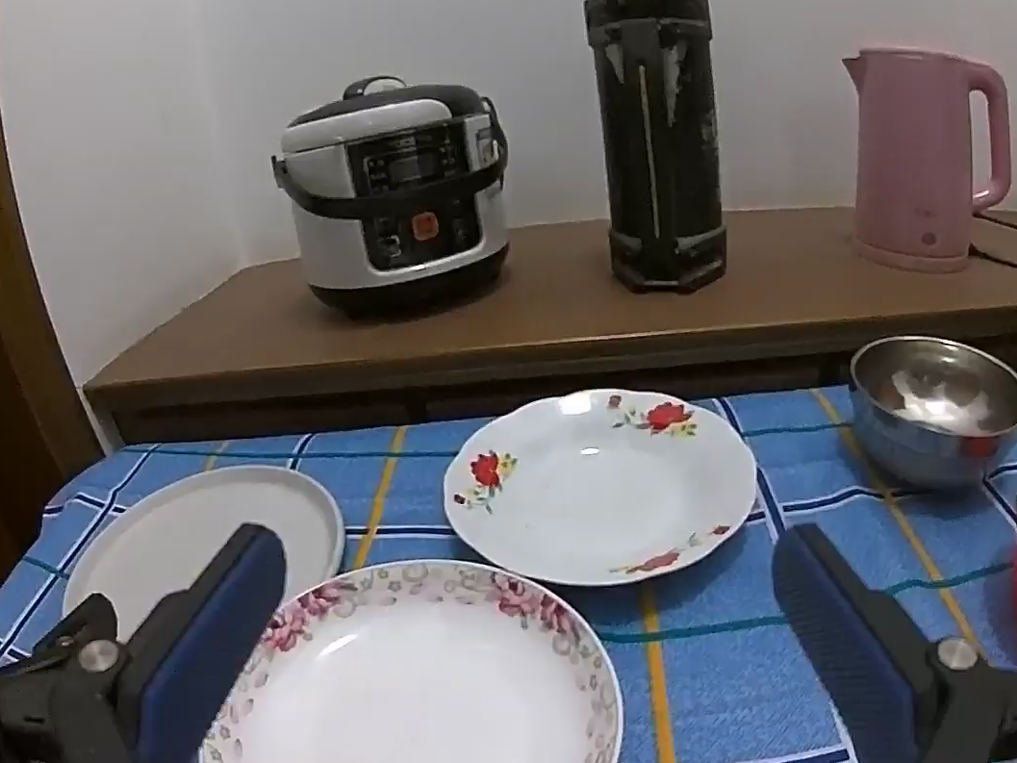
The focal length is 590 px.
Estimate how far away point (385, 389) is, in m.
0.468
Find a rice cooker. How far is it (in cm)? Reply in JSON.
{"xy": [390, 174], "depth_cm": 47.1}
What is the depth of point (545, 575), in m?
0.264
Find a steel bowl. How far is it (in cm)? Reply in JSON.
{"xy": [946, 383], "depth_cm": 33.0}
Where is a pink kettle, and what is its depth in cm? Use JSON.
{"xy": [914, 205], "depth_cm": 48.5}
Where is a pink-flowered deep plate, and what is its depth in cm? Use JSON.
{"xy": [593, 487], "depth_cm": 35.4}
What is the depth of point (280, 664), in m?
0.235
